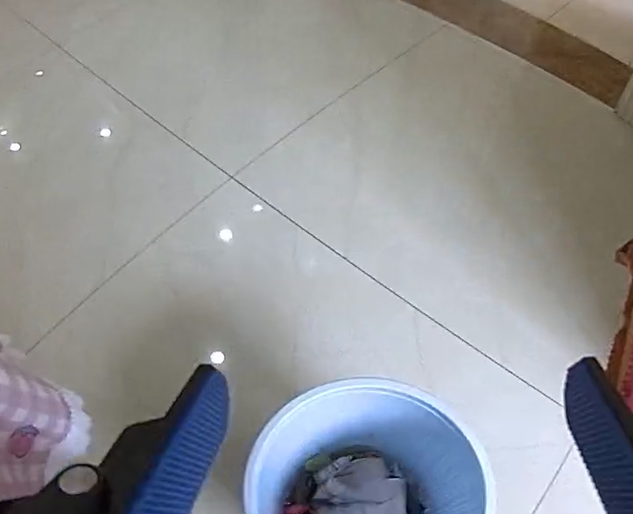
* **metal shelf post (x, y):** Not in frame.
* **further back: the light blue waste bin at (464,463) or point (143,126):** Point (143,126).
